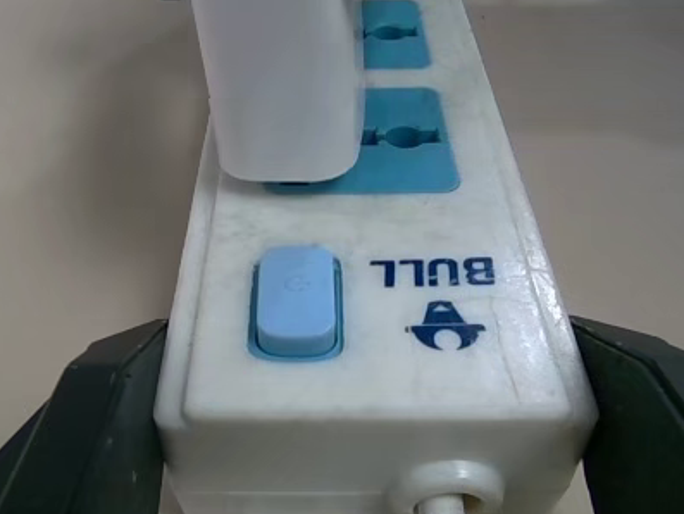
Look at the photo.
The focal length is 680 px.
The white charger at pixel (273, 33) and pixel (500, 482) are 68 millimetres apart.
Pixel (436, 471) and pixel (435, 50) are 98 millimetres apart.
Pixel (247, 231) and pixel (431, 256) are 29 millimetres apart.
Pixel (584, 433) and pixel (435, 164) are 54 millimetres apart.
